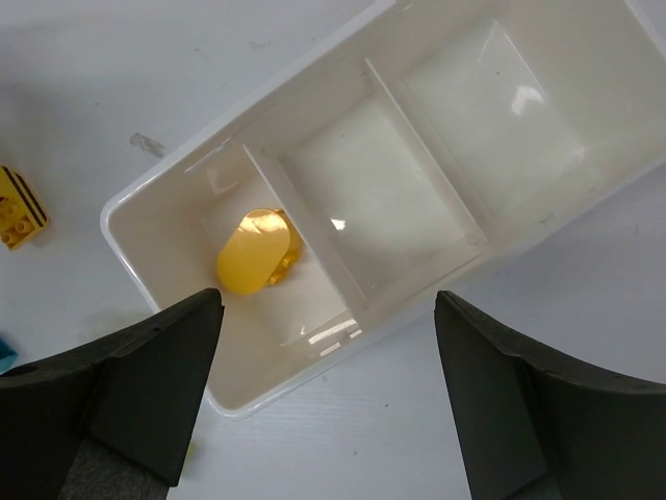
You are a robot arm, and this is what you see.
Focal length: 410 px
Relative to the camera, the tray @ [375, 198] sits at a depth of 294 millimeters.
The spot at [212, 373] lies at roughly 231 millimeters from the camera.
Checking the spot at [293, 452] against the spot at [286, 235], the one with less depth is the spot at [286, 235].
Of the spot at [220, 157] and the spot at [221, 427], the one sitting further away is the spot at [221, 427].
In this image, the depth of the spot at [386, 465] is roughly 308 millimeters.
